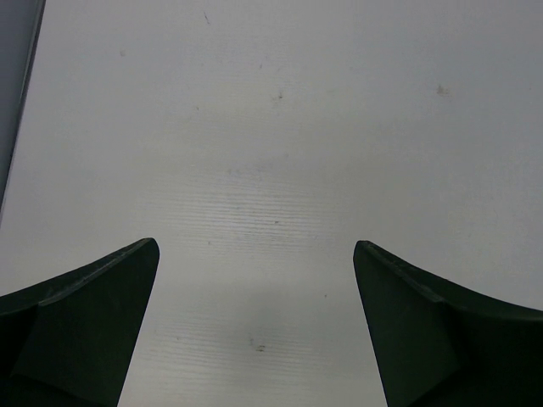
1. Determine whether the spot at (238, 291) is located at a distance greater than 27 centimeters from the camera.
yes
2. Would you say the spot at (232, 47) lies more than 30 centimeters from where the camera is?
yes
3. Is the spot at (421, 326) nearer to the camera than the spot at (120, 169), or the other way round?
the spot at (421, 326)
4. Tell me the distance between the spot at (58, 324) and the spot at (120, 169).
about 30.7 centimeters
